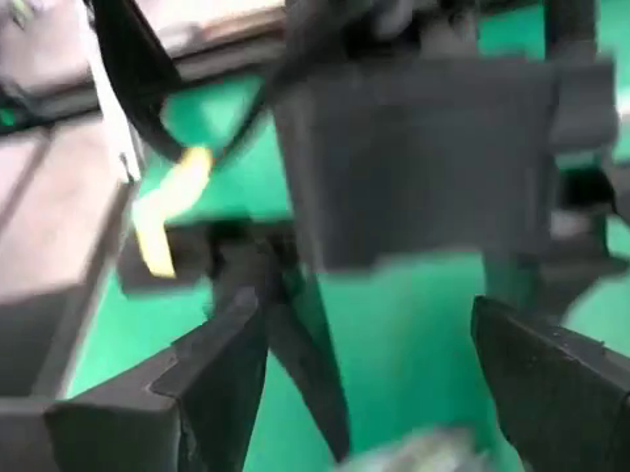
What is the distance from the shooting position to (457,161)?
3.05 inches

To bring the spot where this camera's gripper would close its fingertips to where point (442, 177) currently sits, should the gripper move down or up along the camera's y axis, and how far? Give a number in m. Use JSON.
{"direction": "up", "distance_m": 0.030}

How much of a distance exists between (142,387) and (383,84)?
6.1cm

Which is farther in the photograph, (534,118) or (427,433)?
(427,433)

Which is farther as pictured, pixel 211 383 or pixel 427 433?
pixel 427 433

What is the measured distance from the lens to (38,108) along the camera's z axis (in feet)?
1.809

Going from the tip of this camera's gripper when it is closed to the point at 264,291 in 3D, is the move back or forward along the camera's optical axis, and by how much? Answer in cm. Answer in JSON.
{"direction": "forward", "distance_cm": 2.8}

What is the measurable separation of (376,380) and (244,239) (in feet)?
0.360

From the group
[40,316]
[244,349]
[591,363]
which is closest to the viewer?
[591,363]

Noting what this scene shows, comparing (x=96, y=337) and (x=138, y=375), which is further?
(x=96, y=337)

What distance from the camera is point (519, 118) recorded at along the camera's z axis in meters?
0.075

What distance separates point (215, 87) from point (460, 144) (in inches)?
15.66

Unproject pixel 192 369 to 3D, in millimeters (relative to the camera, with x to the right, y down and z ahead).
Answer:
(-19, 21, 67)

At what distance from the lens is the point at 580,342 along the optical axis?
7.2cm

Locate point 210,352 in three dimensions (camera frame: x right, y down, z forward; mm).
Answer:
(-18, 20, 74)

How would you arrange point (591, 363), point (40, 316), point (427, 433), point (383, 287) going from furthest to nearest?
point (40, 316) > point (383, 287) > point (427, 433) > point (591, 363)

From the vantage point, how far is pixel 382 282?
23.7cm

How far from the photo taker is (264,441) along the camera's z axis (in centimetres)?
20.5

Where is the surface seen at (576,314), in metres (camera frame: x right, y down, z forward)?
(0.124, 0.037, 0.194)

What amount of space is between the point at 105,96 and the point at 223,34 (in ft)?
0.502

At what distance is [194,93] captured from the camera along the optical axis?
43.5 centimetres

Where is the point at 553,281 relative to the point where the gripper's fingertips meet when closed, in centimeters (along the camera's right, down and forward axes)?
(5.6, -0.6, 1.4)

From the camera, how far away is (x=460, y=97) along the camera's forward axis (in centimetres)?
7.2

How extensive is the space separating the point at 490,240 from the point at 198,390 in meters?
0.061

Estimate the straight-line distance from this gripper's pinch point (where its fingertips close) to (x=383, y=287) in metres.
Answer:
0.129

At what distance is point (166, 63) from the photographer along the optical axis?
1.480 feet
